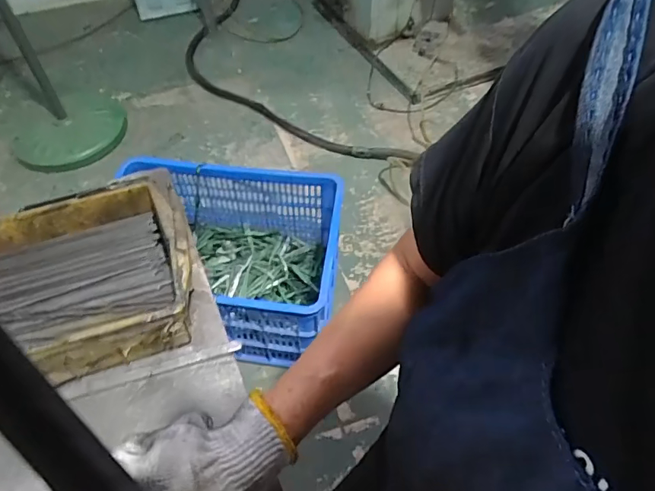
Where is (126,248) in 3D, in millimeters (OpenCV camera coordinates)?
(-222, 3, 512)

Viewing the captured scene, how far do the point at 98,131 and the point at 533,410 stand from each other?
1801 millimetres

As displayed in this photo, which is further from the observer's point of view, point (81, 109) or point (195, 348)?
point (81, 109)

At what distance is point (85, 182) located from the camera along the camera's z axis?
5.221 ft

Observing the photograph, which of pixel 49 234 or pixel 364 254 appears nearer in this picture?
pixel 49 234

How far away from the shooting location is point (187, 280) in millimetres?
433

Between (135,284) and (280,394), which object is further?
(135,284)

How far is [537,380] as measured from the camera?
9.26 inches

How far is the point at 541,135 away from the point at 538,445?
0.484 feet

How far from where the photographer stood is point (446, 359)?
0.951 ft

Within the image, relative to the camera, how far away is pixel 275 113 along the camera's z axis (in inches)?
70.97

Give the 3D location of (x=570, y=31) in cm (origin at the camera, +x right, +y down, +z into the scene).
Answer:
(11.6, -10.3, 23.9)

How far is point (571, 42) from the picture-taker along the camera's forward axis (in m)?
0.233

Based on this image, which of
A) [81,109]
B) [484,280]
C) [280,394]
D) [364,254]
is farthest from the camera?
[81,109]

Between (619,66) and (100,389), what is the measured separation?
1.496 feet

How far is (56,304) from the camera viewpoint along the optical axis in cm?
48.0

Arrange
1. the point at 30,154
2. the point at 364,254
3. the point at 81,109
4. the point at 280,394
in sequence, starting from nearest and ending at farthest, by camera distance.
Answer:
the point at 280,394
the point at 364,254
the point at 30,154
the point at 81,109

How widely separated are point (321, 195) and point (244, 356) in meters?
0.446

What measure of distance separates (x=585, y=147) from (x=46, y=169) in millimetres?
1735

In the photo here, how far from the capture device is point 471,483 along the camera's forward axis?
26.9 centimetres

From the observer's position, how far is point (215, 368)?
1.504 feet

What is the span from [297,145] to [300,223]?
41.5cm

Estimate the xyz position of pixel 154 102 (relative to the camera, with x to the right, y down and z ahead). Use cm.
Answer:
(-66.0, -54.7, 177.2)
